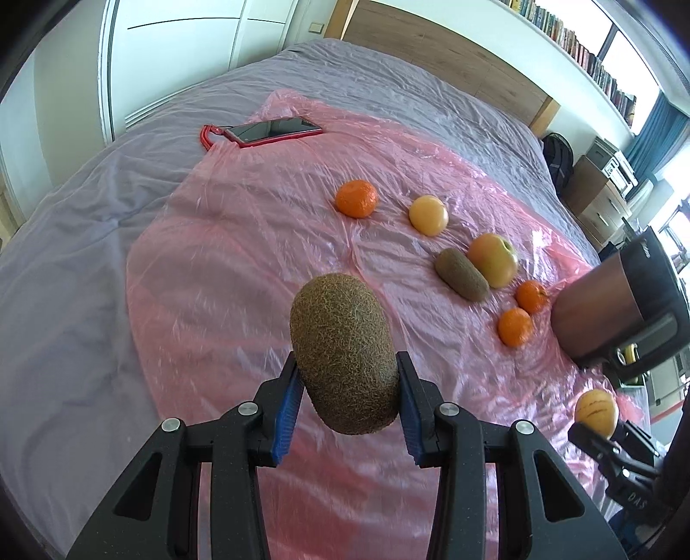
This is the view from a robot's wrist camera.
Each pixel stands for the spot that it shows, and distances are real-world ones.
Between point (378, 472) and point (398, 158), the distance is 39.5 centimeters.
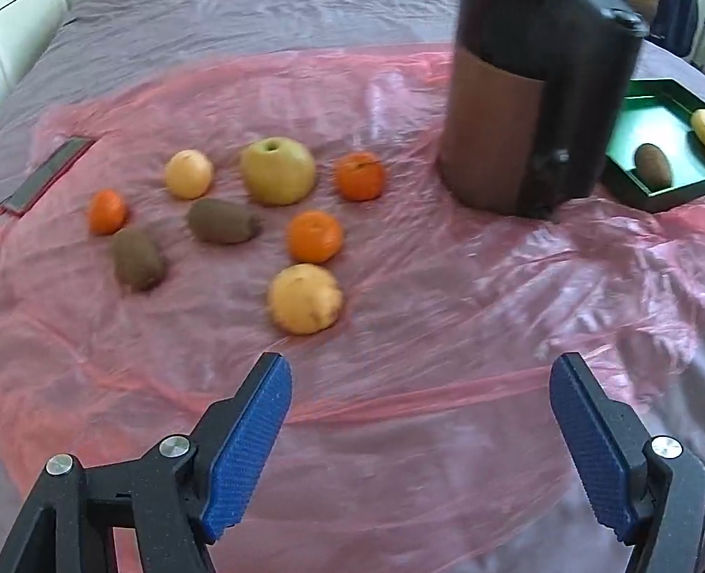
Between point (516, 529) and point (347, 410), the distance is 12.8 centimeters.
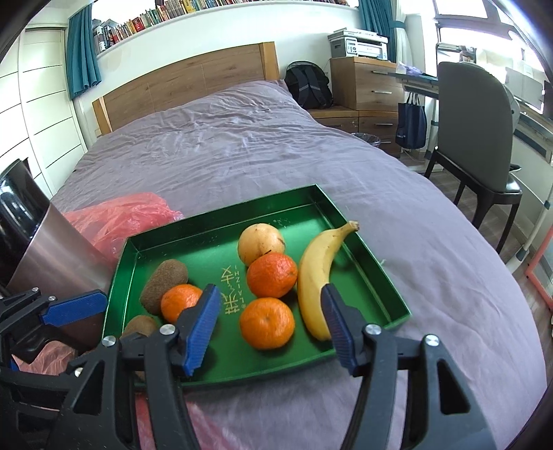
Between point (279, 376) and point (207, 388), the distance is 5.8 centimeters.
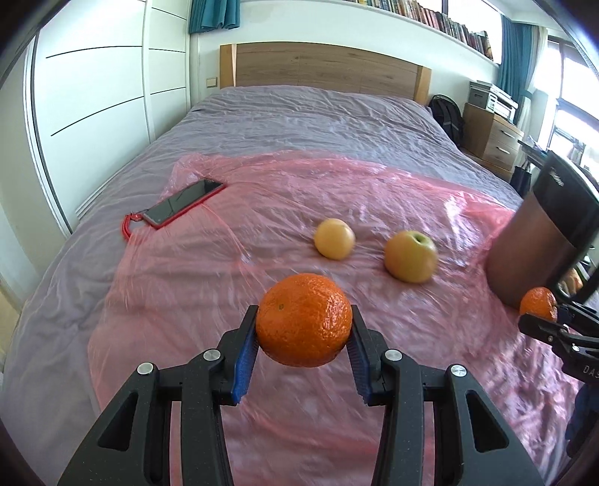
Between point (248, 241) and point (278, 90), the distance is 122.3 centimeters.
